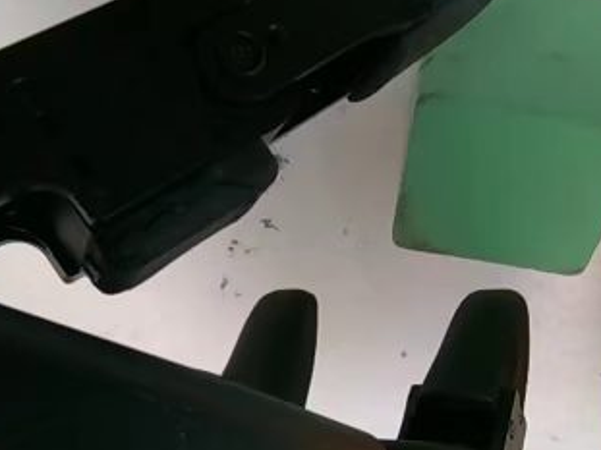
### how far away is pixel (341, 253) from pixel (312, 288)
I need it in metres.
roughly 0.025 metres

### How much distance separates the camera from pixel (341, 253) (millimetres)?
Estimated at 266 millimetres.

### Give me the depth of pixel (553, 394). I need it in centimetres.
30.7 centimetres.

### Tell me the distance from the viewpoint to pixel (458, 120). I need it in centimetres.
That's 15.9 centimetres.

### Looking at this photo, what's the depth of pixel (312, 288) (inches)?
Somewhere near 11.2 inches.

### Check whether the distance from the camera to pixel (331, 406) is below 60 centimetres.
Yes.

